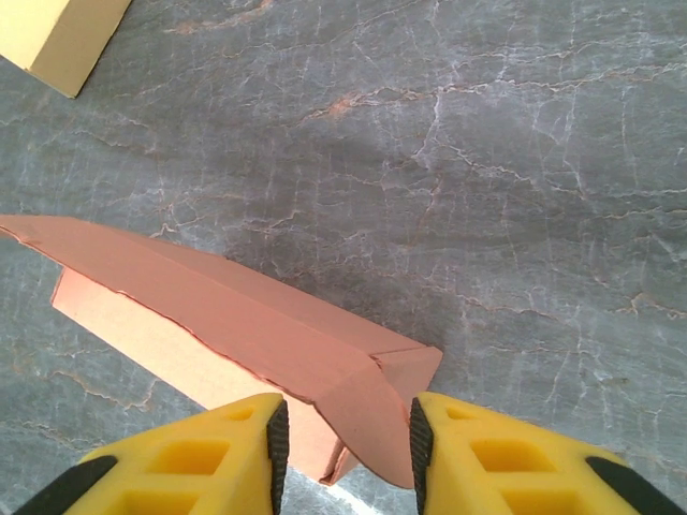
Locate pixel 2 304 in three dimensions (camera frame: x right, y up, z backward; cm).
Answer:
(-29.6, -4.3, -35.6)

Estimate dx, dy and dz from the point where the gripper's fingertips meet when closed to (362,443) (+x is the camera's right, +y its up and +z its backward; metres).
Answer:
(0.003, -0.012, -0.011)

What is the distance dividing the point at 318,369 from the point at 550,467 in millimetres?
60

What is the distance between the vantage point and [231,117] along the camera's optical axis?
0.297 m

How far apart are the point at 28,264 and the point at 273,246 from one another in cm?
24.0

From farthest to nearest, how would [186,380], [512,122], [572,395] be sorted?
[512,122]
[572,395]
[186,380]

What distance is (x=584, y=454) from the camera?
64mm

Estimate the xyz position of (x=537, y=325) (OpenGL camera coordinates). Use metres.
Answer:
(0.092, -0.035, -0.203)

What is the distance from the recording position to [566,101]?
21.6cm

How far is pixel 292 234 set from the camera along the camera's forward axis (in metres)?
0.262

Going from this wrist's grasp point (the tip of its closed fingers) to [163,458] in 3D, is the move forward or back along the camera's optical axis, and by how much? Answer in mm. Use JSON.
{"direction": "back", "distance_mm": 27}

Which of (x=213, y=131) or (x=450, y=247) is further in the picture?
(x=213, y=131)

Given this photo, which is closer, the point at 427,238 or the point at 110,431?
the point at 427,238

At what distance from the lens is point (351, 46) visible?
27.0 centimetres

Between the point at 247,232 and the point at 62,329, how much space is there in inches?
7.04

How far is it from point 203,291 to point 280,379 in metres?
0.055

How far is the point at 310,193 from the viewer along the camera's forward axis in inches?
10.33

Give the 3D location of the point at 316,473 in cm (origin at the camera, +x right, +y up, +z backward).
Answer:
(-1.0, -6.9, -13.1)

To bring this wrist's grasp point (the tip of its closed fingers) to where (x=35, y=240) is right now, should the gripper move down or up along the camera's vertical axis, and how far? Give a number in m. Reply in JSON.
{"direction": "up", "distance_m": 0.040}

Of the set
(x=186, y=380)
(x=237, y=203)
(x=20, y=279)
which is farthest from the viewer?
(x=20, y=279)

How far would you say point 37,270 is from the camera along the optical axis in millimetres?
347

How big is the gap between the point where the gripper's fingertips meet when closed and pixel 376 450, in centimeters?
2.4

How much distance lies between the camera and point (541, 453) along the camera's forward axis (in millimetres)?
65

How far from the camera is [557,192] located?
210 mm

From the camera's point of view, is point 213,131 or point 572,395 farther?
point 213,131

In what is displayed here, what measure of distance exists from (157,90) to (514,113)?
0.269 metres

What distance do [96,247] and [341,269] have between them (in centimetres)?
13.0
